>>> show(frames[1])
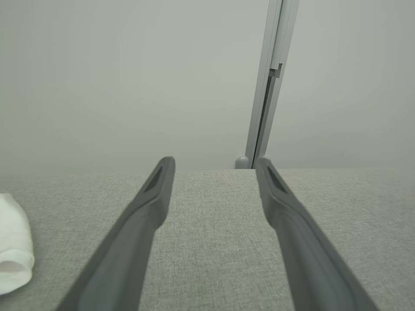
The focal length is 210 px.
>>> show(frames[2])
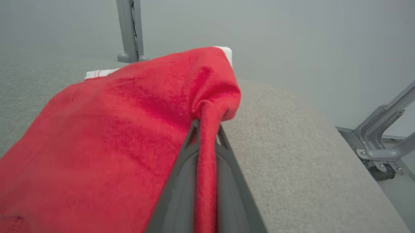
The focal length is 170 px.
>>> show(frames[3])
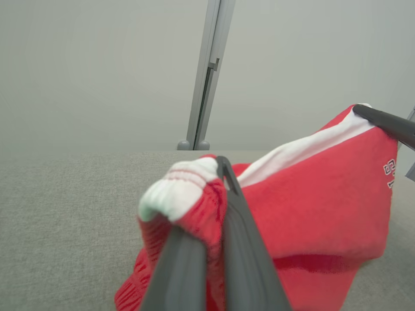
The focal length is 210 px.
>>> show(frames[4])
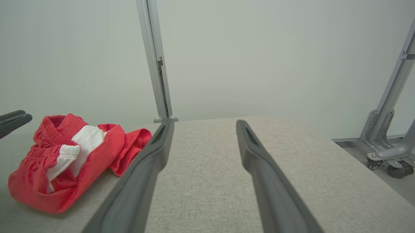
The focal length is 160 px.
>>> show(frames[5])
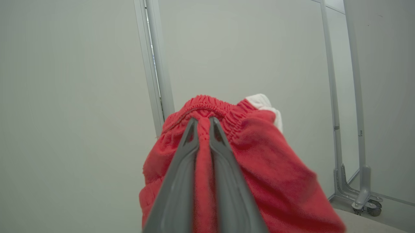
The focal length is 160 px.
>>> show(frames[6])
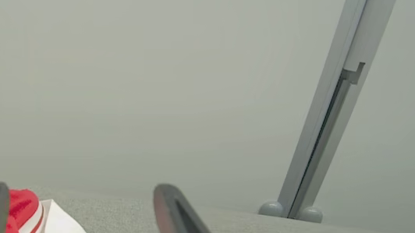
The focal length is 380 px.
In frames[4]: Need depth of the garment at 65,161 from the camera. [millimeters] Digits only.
191
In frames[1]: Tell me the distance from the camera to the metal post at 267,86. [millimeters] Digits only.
535
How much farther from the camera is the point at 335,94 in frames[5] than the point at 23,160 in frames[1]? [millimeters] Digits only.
294
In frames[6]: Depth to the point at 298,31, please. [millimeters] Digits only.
669
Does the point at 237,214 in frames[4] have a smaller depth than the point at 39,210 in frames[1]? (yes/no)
Yes
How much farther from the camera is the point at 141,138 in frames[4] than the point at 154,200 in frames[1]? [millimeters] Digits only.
211
